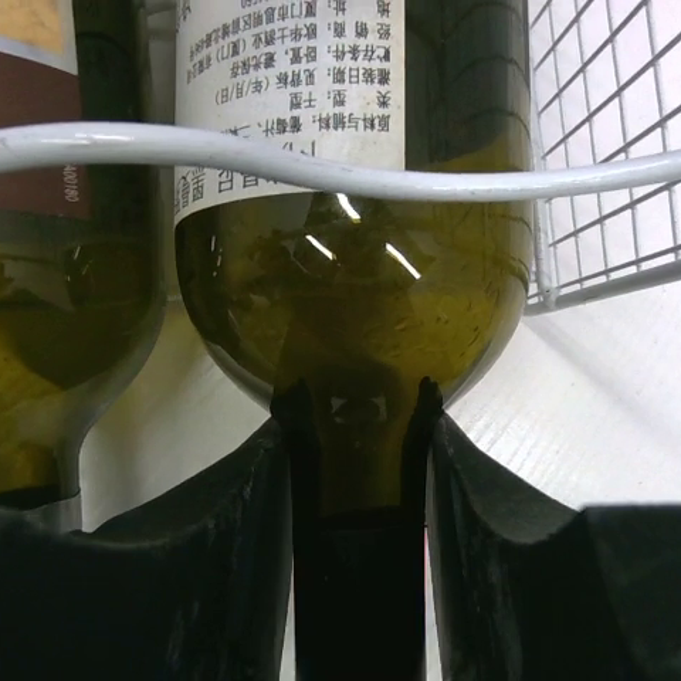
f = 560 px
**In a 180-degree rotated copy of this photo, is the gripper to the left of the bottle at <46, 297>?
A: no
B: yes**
B

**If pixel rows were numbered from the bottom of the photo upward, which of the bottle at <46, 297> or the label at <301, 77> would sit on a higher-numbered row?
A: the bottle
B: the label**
B

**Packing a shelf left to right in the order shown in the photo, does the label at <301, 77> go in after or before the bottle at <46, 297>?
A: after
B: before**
A

